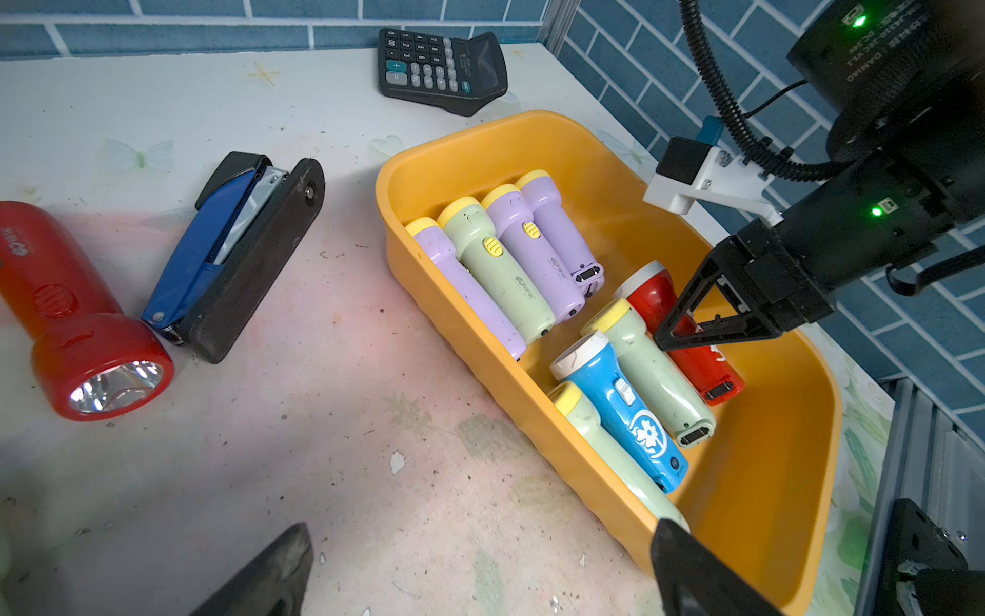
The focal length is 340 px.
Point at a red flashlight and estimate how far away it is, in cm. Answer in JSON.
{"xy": [706, 364], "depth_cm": 28.6}
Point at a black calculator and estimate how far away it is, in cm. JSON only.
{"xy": [442, 70], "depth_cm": 40.2}
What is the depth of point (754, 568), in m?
0.213
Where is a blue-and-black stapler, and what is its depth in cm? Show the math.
Pixel: (234, 251)
Edge pixels: (170, 341), (281, 169)
Span in pixels = √((281 − 170)² + (341 − 169)²) = 205 px
Actual span ≈ 13.6 cm
Distance = focal length × actual span / span in pixels = 340 × 13.6 / 205 = 22.6 cm
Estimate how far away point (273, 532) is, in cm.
18.6
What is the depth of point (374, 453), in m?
0.220
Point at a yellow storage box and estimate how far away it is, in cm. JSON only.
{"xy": [532, 133], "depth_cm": 32.6}
